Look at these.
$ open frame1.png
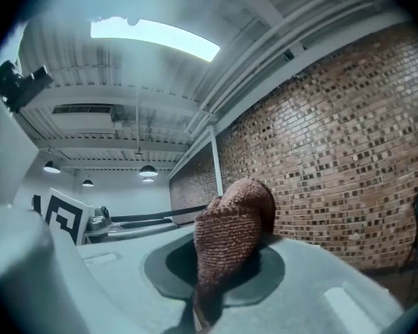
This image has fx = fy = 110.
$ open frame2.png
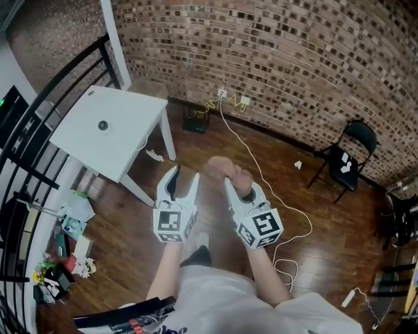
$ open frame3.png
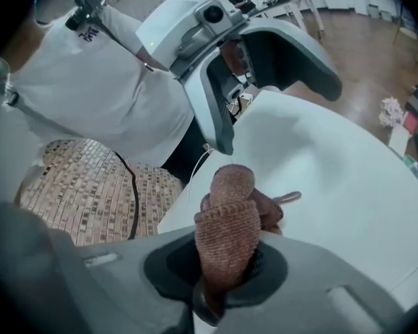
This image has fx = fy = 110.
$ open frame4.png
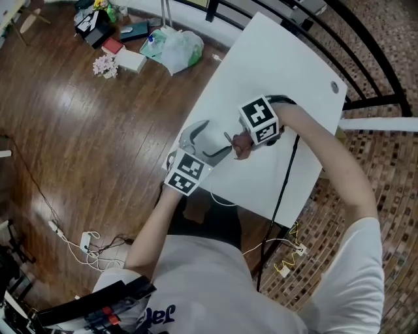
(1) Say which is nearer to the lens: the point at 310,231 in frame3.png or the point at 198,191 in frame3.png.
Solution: The point at 310,231 in frame3.png
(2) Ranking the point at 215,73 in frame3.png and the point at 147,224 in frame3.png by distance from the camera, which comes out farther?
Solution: The point at 147,224 in frame3.png
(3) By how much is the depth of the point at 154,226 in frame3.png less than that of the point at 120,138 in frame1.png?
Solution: 1.77 m
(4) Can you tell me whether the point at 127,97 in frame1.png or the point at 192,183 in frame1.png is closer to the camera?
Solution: The point at 127,97 in frame1.png
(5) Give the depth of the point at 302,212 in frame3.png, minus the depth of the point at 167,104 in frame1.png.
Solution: -1.61 m
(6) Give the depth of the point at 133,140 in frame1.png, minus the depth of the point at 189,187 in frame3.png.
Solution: 2.65 m
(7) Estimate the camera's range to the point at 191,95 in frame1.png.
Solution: 1.93 m
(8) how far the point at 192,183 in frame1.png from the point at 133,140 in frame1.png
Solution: 2.25 m
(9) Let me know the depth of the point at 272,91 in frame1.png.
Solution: 1.19 m
